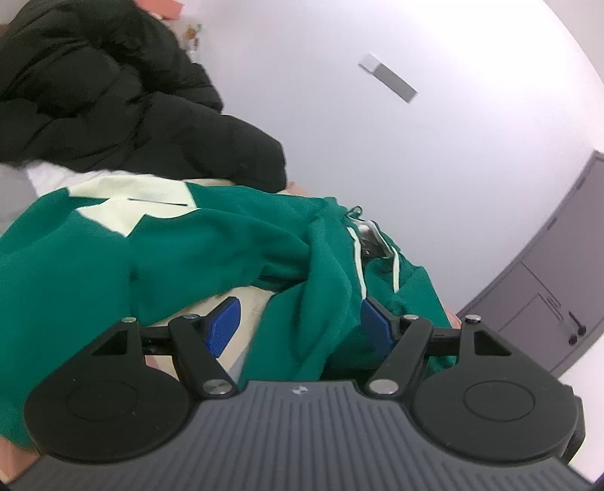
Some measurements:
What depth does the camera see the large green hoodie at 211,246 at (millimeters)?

approximately 308 mm

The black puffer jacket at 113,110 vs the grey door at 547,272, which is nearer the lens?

the black puffer jacket

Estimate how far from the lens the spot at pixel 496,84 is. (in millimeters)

approximately 1158 mm

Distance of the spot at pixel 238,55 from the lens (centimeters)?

approximately 130.6 cm

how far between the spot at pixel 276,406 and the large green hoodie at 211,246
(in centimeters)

approximately 27.3 cm

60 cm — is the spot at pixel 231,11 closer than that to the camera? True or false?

false

